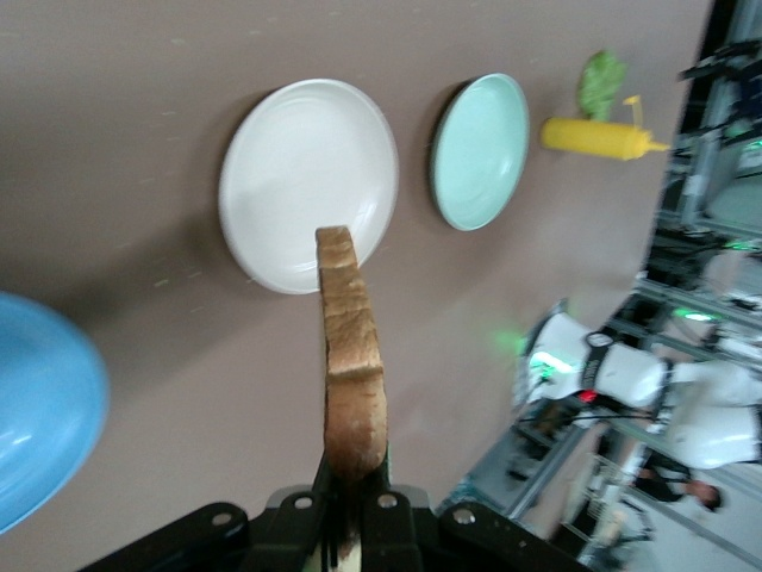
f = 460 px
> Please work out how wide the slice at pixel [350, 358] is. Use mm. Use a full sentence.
In reality, the slice at pixel [350, 358] is 17 mm wide.
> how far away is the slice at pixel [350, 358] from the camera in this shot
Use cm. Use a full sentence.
Measured from the camera, the slice at pixel [350, 358] is 14.4 cm away.
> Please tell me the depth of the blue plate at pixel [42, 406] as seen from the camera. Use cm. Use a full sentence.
Looking through the camera, the blue plate at pixel [42, 406] is about 34.2 cm away.
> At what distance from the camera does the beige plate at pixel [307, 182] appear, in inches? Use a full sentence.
The estimated depth of the beige plate at pixel [307, 182] from the camera is 17.6 in.
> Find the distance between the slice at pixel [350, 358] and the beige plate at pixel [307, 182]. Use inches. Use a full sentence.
Going straight from the slice at pixel [350, 358] to the beige plate at pixel [307, 182] covers 13.2 in.
